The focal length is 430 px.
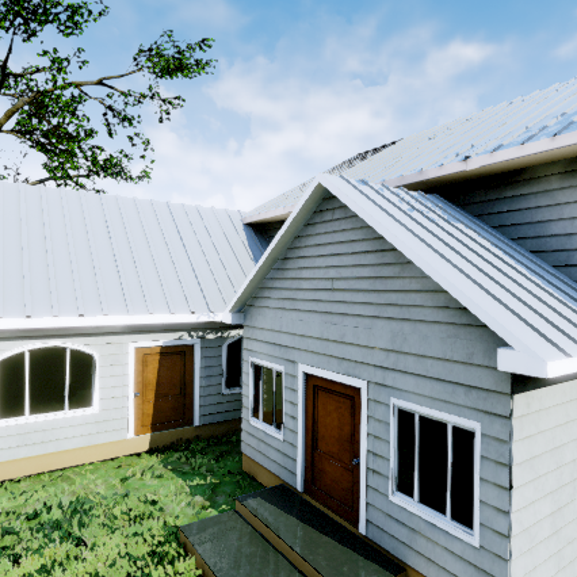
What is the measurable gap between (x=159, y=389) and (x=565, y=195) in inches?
372

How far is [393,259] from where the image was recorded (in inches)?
232

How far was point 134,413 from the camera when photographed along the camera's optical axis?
10.4m

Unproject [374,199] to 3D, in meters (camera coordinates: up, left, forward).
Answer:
(1.33, -1.29, 6.43)

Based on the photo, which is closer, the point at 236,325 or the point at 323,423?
the point at 323,423

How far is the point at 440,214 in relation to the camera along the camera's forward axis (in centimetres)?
710

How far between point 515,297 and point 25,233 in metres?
10.4

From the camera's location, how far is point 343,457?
682 centimetres

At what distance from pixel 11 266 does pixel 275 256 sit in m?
5.87

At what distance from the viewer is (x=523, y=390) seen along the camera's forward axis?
458cm

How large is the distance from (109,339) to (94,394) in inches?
49.6

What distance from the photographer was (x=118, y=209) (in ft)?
41.1

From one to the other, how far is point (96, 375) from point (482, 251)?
8.42 metres

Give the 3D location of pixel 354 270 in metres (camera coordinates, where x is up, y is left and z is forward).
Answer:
(0.28, -1.01, 6.56)

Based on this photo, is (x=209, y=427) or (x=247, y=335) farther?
(x=209, y=427)

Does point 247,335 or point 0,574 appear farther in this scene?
point 247,335

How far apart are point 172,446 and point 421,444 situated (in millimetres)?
7198

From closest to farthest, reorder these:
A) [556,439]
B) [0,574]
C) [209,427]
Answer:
[556,439] < [0,574] < [209,427]

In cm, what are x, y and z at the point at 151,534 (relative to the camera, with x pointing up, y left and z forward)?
(-397, 221, 710)

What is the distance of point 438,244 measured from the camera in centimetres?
580

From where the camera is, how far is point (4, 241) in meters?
9.99

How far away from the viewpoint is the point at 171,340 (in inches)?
426

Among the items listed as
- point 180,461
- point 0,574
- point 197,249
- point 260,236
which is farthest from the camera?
point 260,236
